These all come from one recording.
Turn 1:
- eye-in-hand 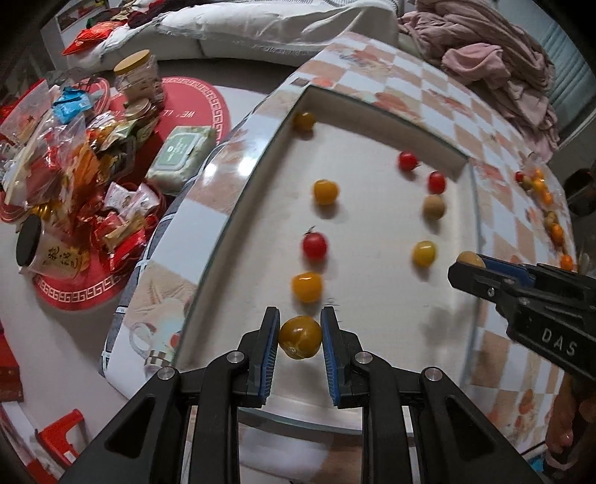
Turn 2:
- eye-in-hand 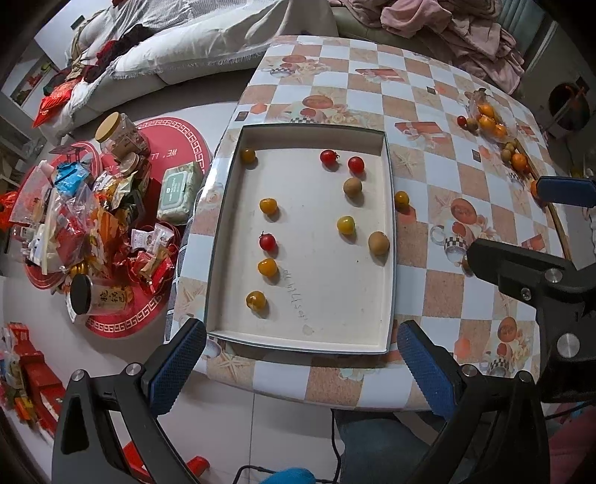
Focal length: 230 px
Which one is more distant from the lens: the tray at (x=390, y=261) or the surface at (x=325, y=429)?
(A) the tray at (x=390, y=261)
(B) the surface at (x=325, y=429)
(B)
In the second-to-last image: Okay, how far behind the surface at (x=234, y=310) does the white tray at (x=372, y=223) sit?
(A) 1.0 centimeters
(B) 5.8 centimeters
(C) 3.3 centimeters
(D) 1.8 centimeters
(C)
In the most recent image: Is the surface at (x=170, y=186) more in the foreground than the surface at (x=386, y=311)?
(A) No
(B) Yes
(A)
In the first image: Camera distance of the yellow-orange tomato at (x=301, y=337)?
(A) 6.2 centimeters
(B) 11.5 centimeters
(B)
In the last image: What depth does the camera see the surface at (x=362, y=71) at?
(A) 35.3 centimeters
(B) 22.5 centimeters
(A)
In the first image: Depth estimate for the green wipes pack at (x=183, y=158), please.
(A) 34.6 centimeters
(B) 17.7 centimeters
(A)
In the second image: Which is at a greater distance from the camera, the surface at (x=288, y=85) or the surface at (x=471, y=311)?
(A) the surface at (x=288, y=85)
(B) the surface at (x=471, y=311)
(A)
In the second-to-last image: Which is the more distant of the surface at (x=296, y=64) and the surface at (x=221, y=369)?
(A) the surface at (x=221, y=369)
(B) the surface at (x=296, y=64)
(B)
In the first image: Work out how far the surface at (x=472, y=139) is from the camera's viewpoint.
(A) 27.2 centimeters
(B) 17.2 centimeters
(A)
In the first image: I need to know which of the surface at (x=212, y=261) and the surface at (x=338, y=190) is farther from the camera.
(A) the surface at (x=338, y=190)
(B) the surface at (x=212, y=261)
(A)
